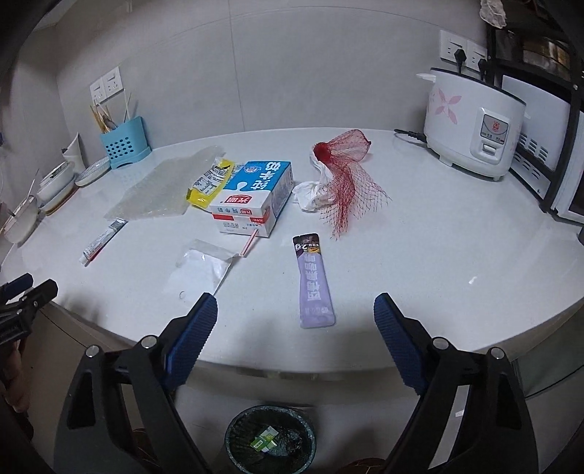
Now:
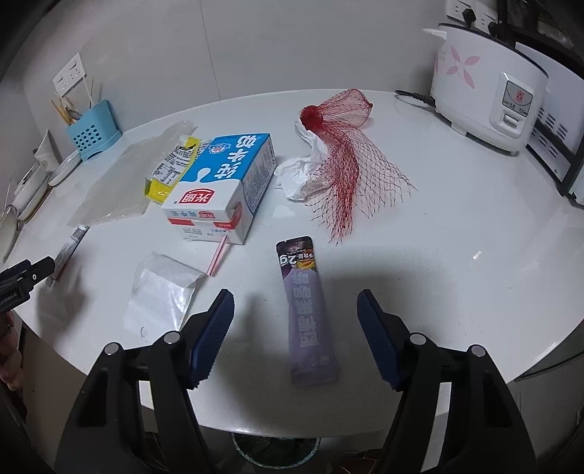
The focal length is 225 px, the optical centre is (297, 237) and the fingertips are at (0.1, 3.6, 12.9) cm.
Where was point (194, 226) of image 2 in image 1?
[233, 221]
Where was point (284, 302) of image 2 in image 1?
[297, 272]
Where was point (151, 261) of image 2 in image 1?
[194, 244]
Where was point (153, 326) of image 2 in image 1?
[192, 290]
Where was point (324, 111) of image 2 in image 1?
[332, 146]
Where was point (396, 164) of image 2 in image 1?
[386, 188]
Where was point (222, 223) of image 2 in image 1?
[256, 218]
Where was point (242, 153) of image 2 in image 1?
[270, 174]
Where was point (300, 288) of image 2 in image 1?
[309, 264]
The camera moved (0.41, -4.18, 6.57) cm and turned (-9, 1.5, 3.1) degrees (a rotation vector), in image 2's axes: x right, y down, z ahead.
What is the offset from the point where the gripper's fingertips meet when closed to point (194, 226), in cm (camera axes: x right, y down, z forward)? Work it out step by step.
Same point in image 1: (233, 221)
Lens distortion: small
Without the rotation = (233, 221) rotated by (9, -1.5, -3.1) degrees = (223, 188)
Shift in y = 188 − 226 = -38 px
Pixels from centre = 188 − 237 = -49 px
Depth = (focal length × move down − pixels from centre × move ahead) / shift = (225 × (-4.18) − (-49) × 6.57) / (-38) = (-940.5 − (-321.93)) / (-38) = -618.57 / (-38) = 16.3 cm
Right of the camera ≈ -8.1 cm
Down from the camera ≈ -0.8 cm
Offset = (right, down, depth) − fingertips = (-8.1, -0.8, 16.3) − (0.1, 3.6, 12.9) = (-8.2, -4.4, 3.4) cm
Would the fingertips close on that exact spot? no
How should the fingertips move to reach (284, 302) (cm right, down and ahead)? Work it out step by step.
Same point in image 1: (297, 272)
Lens distortion: small
Without the rotation = (297, 272) rotated by (9, -1.5, -3.1) degrees = (292, 237)
Shift in y = 237 − 302 = -65 px
Pixels from centre = 237 − 237 = 0 px
Depth = (focal length × move down − pixels from centre × move ahead) / shift = (225 × (-4.18) − 0 × 6.57) / (-65) = (-940.5 − 0) / (-65) = -940.5 / (-65) = 14.5 cm
Right of the camera = (x − centre x) × depth / focal length = (284 − 297) × 14.5 / 225 = -0.8 cm
Down from the camera = (y − centre y) × depth / focal length = (302 − 237) × 14.5 / 225 = 4.2 cm
Offset = (right, down, depth) − fingertips = (-0.8, 4.2, 14.5) − (0.1, 3.6, 12.9) = (-0.9, 0.6, 1.6) cm
Would the fingertips close on that exact spot? maybe
